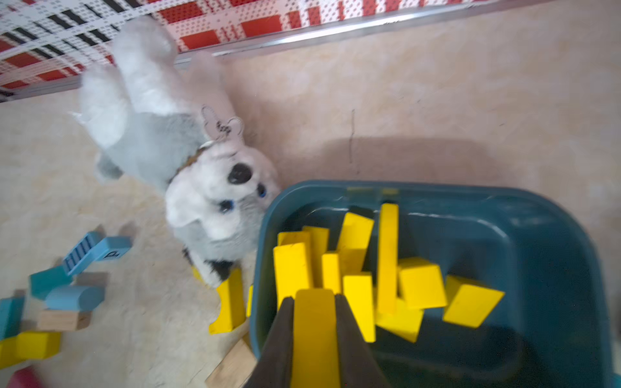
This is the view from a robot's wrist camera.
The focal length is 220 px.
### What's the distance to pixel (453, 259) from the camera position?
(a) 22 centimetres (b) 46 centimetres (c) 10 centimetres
(a) 22 centimetres

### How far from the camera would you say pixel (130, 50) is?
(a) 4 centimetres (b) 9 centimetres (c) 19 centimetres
(c) 19 centimetres

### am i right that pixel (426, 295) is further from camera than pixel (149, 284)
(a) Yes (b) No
(b) No

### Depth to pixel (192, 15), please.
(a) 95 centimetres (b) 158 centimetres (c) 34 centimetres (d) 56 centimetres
(c) 34 centimetres

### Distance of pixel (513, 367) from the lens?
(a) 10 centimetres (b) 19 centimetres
(b) 19 centimetres

